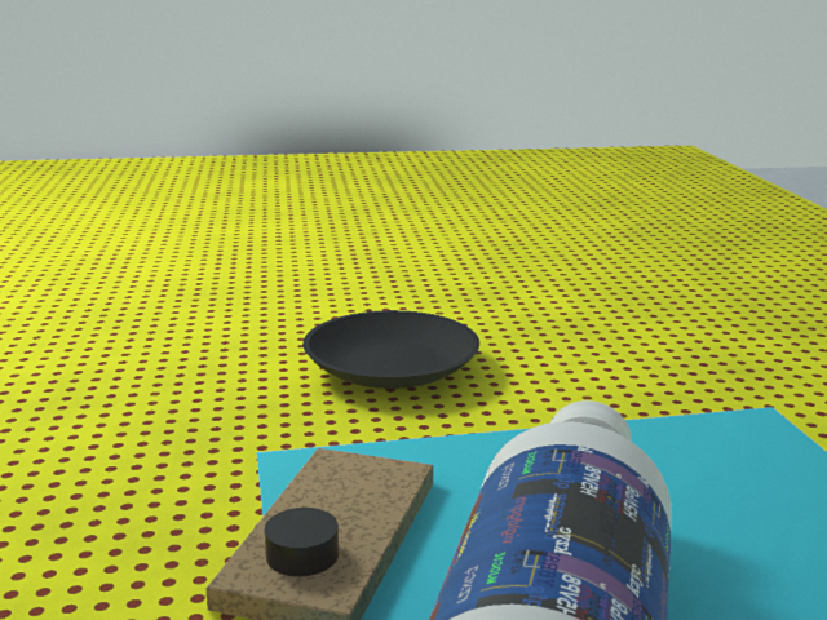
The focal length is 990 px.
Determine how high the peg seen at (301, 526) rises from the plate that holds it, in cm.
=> 1
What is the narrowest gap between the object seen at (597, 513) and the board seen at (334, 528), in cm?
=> 3
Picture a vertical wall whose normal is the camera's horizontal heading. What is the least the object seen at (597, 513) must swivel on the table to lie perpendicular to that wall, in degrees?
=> 15
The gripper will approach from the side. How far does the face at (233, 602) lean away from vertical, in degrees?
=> 0
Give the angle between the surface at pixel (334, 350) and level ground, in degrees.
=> 33
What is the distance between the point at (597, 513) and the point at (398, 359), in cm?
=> 24
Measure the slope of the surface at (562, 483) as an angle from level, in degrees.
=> 3
